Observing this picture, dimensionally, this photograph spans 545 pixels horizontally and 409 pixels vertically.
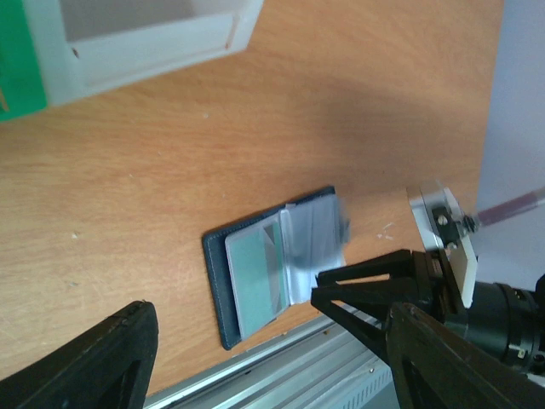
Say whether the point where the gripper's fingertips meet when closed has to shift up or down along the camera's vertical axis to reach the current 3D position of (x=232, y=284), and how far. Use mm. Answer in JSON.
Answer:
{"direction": "down", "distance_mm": 32}

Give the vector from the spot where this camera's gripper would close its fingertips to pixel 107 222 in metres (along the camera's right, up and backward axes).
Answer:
(-0.099, 0.021, -0.107)

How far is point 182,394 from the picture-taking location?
271 mm

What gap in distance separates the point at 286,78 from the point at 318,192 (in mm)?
112

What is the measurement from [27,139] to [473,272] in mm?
267

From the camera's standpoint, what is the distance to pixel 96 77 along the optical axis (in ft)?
0.499

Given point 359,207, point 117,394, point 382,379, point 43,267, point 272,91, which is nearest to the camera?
point 117,394

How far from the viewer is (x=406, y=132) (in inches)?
17.25

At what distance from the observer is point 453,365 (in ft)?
0.217

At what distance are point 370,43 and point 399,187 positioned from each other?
0.622 feet

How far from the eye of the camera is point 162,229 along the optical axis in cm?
22.7

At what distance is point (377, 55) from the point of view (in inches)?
14.49

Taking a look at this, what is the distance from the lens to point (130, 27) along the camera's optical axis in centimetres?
15.7

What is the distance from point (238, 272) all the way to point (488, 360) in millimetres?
217

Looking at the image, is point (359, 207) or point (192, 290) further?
point (359, 207)

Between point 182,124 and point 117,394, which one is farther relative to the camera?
point 182,124

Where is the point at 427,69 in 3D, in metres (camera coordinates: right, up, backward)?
(0.215, 0.181, -0.451)

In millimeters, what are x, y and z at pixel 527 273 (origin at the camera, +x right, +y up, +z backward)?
(527, -145, -675)

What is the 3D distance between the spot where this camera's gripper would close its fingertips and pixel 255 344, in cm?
23.2

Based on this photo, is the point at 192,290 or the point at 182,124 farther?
the point at 192,290

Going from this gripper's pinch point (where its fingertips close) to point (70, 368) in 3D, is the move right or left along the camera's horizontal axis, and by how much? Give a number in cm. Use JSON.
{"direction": "left", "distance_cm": 3.8}

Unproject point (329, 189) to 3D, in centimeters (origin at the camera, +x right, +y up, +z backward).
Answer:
(6.0, 1.3, -34.1)

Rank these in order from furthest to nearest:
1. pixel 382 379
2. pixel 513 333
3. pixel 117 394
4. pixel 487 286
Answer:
pixel 382 379, pixel 487 286, pixel 513 333, pixel 117 394

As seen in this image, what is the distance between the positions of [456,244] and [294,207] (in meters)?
0.132

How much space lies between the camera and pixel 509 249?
69.0 cm

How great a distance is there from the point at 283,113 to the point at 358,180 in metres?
0.138

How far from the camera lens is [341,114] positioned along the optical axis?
339 mm
